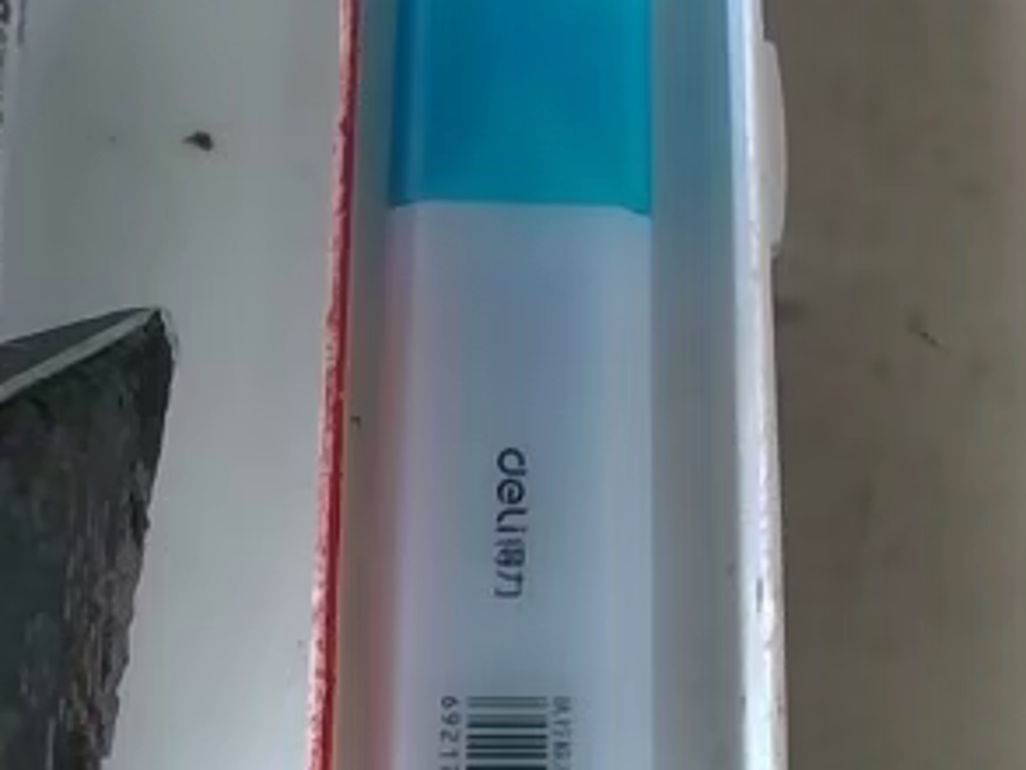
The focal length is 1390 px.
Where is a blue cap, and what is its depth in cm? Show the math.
Location: (520, 75)
Opposite edges: (400, 8), (649, 8)
Size in the image = 649 - 400 = 249 px
Actual size ≈ 2.3 cm
Depth = focal length · actual size / size in the image = 1390 · 2.3 / 249 = 12.8 cm
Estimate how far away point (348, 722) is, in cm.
11.0
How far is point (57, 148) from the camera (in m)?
0.13
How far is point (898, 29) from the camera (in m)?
0.14
